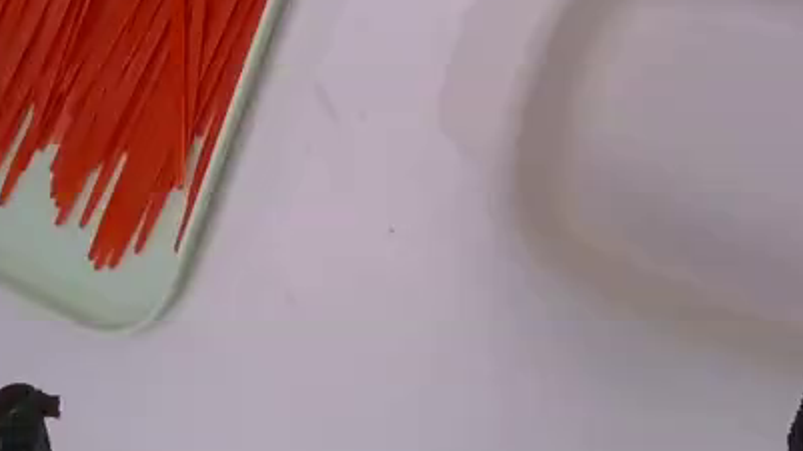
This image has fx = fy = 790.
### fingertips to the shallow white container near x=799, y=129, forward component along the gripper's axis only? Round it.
Around 19 cm forward.

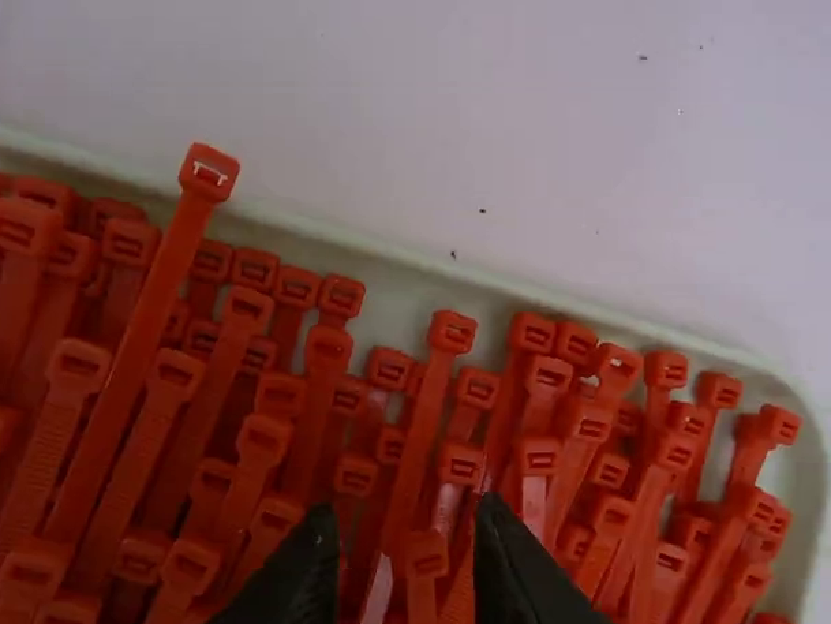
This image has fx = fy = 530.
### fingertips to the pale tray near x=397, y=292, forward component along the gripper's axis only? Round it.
Around 4 cm forward.

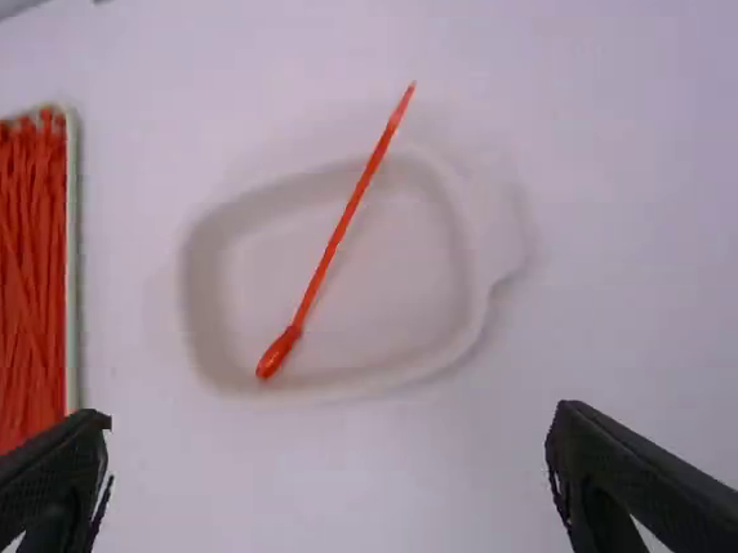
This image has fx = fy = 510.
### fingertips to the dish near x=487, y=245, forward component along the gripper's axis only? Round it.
Around 19 cm forward.

